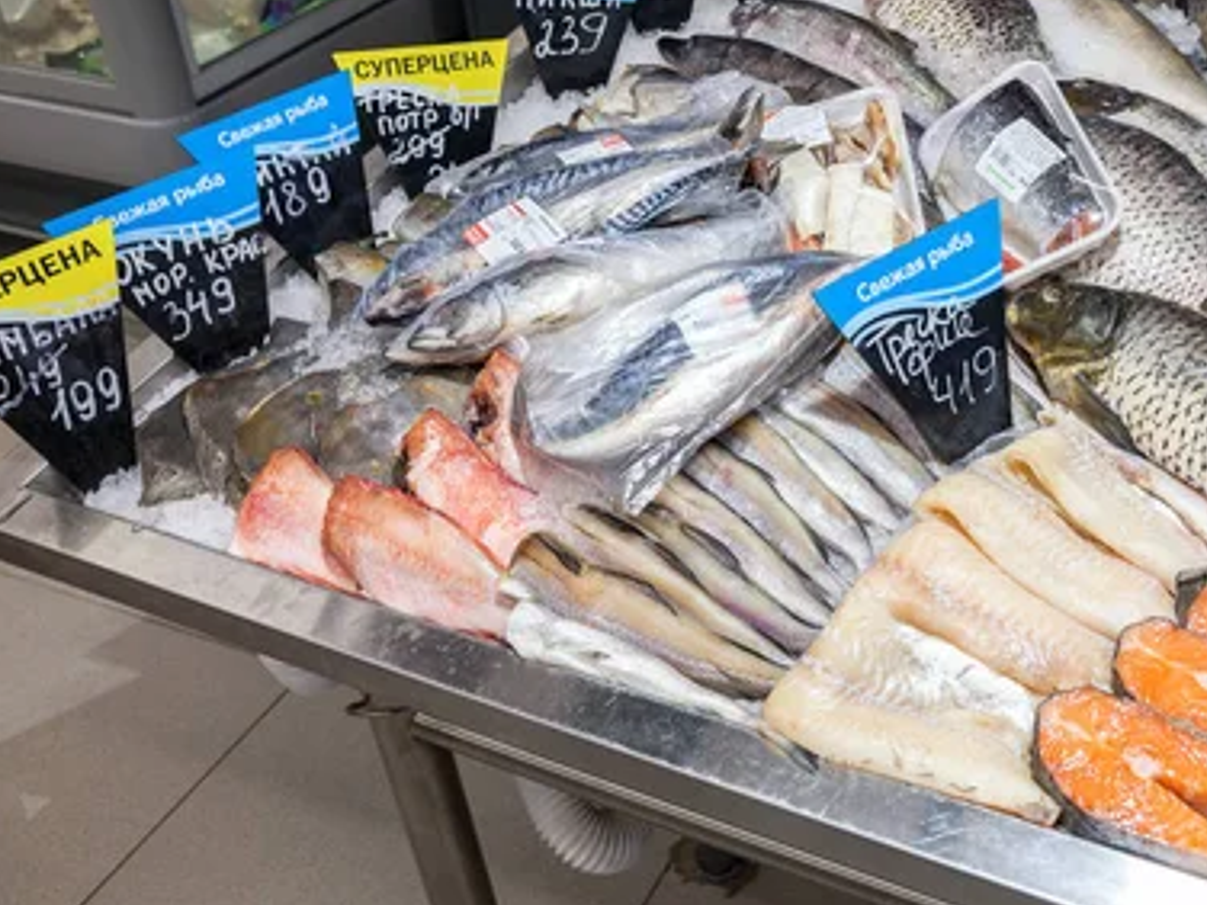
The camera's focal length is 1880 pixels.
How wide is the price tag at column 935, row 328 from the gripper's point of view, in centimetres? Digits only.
9.4
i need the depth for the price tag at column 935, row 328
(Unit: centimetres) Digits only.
114.9
